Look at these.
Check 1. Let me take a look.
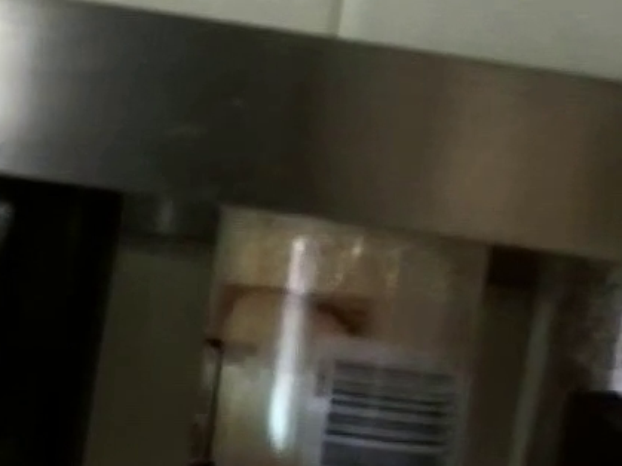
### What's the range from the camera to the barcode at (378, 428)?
16.9 cm.

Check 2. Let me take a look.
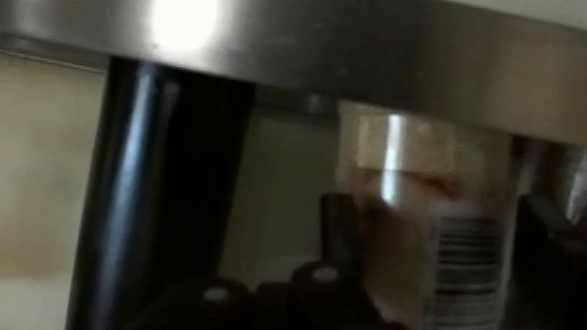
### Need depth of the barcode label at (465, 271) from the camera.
16.8 cm.

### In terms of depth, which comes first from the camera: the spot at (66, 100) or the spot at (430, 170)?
The spot at (430, 170).

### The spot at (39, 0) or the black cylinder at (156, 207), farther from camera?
The black cylinder at (156, 207).

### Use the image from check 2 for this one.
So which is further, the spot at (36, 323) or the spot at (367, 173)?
The spot at (36, 323).

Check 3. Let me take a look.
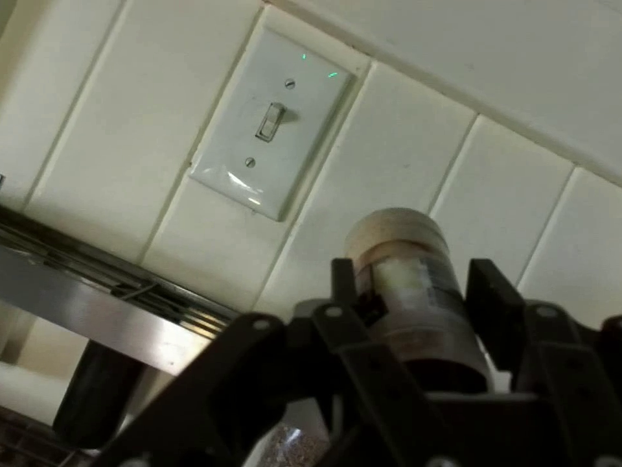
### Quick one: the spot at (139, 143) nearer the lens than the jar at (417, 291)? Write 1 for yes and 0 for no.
0

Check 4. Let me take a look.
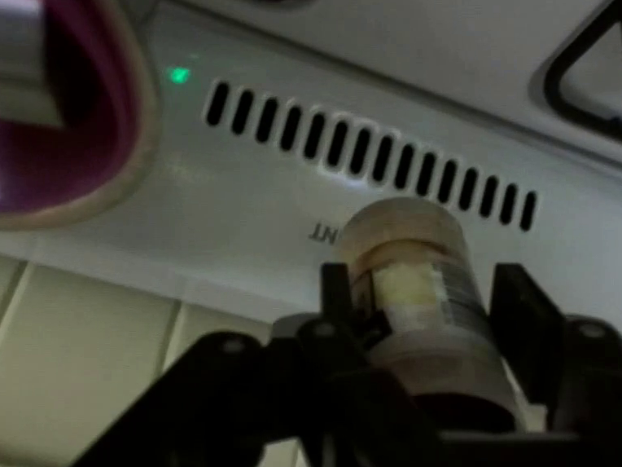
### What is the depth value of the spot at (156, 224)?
26.2 cm.

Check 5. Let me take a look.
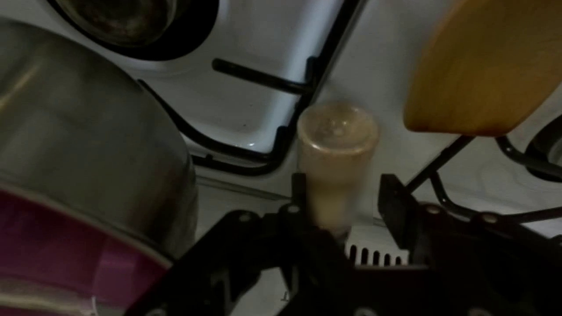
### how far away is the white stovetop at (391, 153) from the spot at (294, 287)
15.8 cm.

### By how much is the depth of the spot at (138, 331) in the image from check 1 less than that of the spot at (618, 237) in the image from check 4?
8.1 cm.

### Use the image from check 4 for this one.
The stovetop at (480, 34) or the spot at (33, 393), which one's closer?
The stovetop at (480, 34).

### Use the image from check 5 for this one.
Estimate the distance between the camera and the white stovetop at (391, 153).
23.6 cm.

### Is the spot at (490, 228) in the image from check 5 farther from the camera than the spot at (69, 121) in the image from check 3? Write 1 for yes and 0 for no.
0

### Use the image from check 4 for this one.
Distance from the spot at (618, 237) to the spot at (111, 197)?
26.6 cm.

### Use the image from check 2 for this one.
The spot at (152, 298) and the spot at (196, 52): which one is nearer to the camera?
The spot at (196, 52).

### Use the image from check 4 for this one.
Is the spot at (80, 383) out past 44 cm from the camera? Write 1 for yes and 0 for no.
0

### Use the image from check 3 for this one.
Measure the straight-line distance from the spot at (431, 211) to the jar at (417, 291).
20.2 cm.

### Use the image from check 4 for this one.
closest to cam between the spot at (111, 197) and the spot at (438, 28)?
The spot at (111, 197).

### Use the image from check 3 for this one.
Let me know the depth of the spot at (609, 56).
33.3 cm.

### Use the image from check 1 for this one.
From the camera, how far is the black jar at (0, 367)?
17.7 cm.

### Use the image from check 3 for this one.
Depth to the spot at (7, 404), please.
33.2 cm.

